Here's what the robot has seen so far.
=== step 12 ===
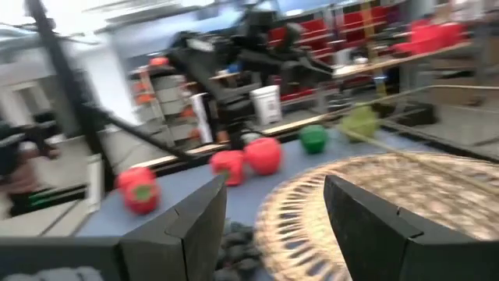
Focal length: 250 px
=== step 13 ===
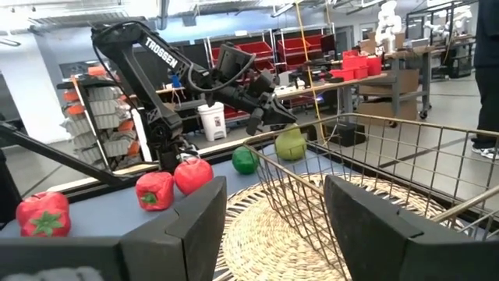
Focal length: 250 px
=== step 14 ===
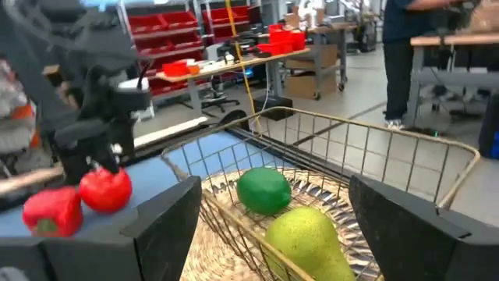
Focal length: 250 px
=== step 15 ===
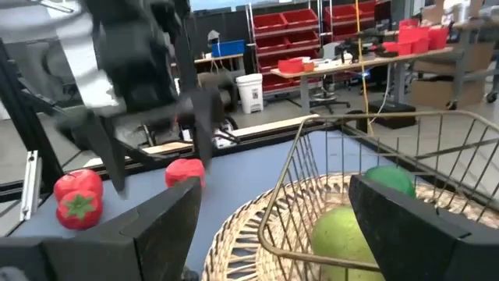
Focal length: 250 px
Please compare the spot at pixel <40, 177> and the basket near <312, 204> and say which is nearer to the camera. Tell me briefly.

Pretty sure it's the basket near <312, 204>.

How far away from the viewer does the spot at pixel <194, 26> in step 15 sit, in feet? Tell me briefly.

The depth is 12.4 ft.

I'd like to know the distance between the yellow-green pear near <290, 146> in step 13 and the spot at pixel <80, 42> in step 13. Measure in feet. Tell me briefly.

Around 17.6 ft, point to point.

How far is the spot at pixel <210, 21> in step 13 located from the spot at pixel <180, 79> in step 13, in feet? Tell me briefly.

It's about 15.4 ft.

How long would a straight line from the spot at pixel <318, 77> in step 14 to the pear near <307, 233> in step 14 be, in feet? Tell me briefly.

The distance is about 11.1 ft.

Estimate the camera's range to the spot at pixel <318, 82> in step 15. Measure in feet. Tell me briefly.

Maybe 12.3 ft.

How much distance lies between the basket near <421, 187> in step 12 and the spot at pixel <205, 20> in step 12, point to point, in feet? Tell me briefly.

roughly 15.9 ft

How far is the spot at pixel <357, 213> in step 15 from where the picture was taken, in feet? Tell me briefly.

Roughly 0.3 ft from the viewpoint.

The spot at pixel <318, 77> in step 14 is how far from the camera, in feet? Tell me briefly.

Roughly 11.0 ft.

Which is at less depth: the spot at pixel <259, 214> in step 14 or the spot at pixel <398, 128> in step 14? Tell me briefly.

Looks like the spot at pixel <259, 214> in step 14.

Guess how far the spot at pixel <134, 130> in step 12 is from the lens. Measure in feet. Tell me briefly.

Roughly 2.1 ft.

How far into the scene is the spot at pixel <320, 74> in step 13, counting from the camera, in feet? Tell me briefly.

Roughly 9.3 ft.

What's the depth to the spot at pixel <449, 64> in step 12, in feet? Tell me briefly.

9.7 ft, roughly.

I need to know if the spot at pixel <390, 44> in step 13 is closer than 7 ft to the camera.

Nope

